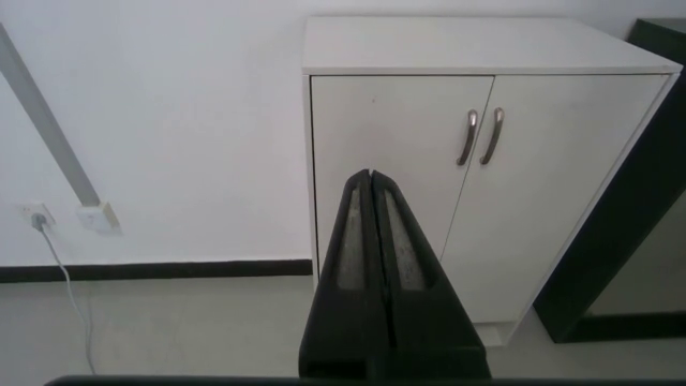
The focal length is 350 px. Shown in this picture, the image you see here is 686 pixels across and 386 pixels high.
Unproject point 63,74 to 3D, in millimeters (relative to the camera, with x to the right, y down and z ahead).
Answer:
(-512, -227, 638)

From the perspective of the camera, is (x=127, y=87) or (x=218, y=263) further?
(x=218, y=263)

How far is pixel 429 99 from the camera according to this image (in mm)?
429

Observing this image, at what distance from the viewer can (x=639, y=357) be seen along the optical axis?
0.905m

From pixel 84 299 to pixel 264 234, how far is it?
54.4cm

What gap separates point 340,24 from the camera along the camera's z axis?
552mm

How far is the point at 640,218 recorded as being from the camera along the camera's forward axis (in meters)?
0.639

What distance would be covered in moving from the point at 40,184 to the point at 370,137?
0.805 meters

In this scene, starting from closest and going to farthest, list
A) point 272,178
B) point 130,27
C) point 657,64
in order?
point 657,64, point 130,27, point 272,178

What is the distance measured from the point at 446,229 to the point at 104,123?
2.290 ft

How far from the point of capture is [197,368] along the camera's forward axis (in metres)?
0.840

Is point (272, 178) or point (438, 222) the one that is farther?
point (272, 178)

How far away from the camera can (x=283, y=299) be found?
3.218 feet

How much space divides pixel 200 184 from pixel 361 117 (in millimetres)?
526

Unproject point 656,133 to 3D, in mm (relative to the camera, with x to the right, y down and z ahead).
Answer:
(550, -112, 607)

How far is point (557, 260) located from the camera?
666 mm

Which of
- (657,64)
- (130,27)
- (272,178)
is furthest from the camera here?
(272,178)

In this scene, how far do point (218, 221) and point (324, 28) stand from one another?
56.4cm

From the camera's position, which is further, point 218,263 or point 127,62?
point 218,263

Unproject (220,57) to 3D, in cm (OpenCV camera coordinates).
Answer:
(-22.3, -25.7, 63.7)

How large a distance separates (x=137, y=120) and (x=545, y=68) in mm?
718

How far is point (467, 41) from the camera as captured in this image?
0.494 meters

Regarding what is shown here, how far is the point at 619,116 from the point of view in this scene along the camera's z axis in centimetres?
47.4
